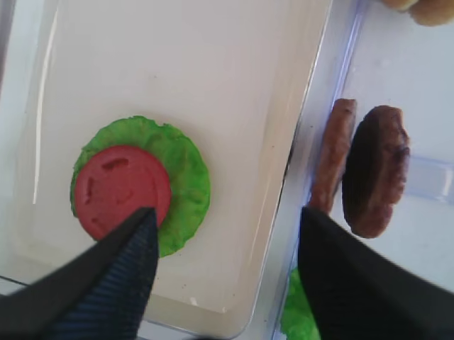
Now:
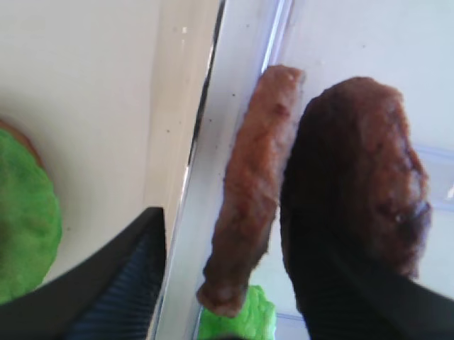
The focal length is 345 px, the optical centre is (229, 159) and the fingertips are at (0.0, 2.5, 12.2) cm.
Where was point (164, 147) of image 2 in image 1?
[270, 156]
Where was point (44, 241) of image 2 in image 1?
[198, 207]
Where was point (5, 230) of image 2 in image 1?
[177, 199]
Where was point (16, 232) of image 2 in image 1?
[183, 201]
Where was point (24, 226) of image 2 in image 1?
[188, 198]
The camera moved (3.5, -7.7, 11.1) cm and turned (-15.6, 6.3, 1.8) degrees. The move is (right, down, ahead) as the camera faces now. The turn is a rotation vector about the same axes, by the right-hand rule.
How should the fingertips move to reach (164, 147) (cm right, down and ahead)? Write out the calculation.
Same point in image 1: (270, 156)
Lens distortion: small
Corrected for the turn = (270, 156) rotated by (15.6, -6.3, -1.8) degrees = (231, 59)
Disparity in y = 59 - 147 = -88 px
Pixels from centre = 59 - 159 = -100 px
Depth = (focal length * move down - pixels from centre * move ahead) / disparity = (345 * (-7.7) - (-100) * 11.1) / (-88) = (-2656.5 - (-1110)) / (-88) = -1546.5 / (-88) = 17.6 cm
Right of the camera = (x - centre x) * depth / focal length = (164 - 229) * 17.6 / 345 = -3.3 cm
Down from the camera = (y - centre y) * depth / focal length = (147 - 159) * 17.6 / 345 = -0.6 cm
Offset = (right, down, depth) - fingertips = (-3.3, -0.6, 17.6) - (0.0, 2.5, 12.2) = (-3.3, -3.1, 5.4) cm
Between the fingers? no
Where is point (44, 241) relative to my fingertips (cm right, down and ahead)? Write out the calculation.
Same point in image 1: (198, 207)
Lens distortion: small
Corrected for the turn = (198, 207) rotated by (15.6, -6.3, -1.8) degrees = (159, 114)
Disparity in y = 114 - 241 = -127 px
Pixels from centre = 114 - 159 = -45 px
Depth = (focal length * move down - pixels from centre * move ahead) / disparity = (345 * (-7.7) - (-45) * 11.1) / (-127) = (-2656.5 - (-499.5)) / (-127) = -2157 / (-127) = 17.0 cm
Right of the camera = (x - centre x) * depth / focal length = (44 - 229) * 17.0 / 345 = -9.1 cm
Down from the camera = (y - centre y) * depth / focal length = (241 - 159) * 17.0 / 345 = 4.0 cm
Offset = (right, down, depth) - fingertips = (-9.1, 4.0, 17.0) - (0.0, 2.5, 12.2) = (-9.1, 1.5, 4.8) cm
Between the fingers? no
